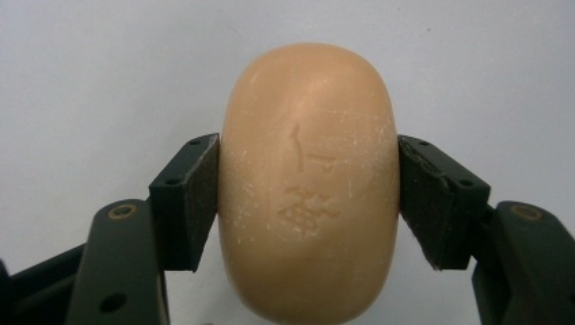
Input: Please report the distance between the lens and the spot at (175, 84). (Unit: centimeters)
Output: Around 16.2 centimeters
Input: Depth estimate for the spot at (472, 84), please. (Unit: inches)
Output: Around 6.2 inches
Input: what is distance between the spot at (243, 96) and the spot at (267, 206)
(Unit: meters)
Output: Around 0.033 meters
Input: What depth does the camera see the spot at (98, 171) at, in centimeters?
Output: Around 15.6 centimeters
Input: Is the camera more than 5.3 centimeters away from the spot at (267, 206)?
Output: Yes
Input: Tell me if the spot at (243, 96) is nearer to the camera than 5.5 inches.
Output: Yes
